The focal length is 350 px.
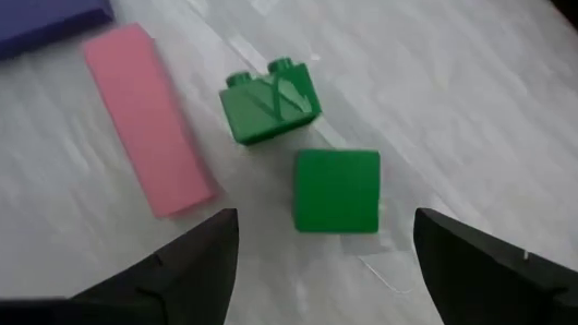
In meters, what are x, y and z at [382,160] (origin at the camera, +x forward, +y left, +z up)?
(0.157, -0.041, 0.001)

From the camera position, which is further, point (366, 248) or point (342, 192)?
point (366, 248)

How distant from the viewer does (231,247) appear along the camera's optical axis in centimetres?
9.6

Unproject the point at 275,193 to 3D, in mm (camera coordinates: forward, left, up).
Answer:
(156, 6, -14)

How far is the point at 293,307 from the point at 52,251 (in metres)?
0.11

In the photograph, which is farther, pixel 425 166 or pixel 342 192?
pixel 425 166

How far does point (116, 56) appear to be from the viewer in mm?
141

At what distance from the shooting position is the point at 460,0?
159 millimetres

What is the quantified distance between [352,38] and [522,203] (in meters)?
0.10

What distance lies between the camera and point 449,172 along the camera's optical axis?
15.8cm

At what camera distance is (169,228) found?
0.508 feet

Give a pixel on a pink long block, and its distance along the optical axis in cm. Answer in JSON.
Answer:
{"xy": [147, 117], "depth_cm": 14.1}

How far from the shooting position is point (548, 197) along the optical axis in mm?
159

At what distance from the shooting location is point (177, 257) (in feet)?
0.24

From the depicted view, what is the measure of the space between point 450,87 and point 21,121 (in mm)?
188

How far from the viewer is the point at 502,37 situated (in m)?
0.16

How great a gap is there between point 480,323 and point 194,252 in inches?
2.52
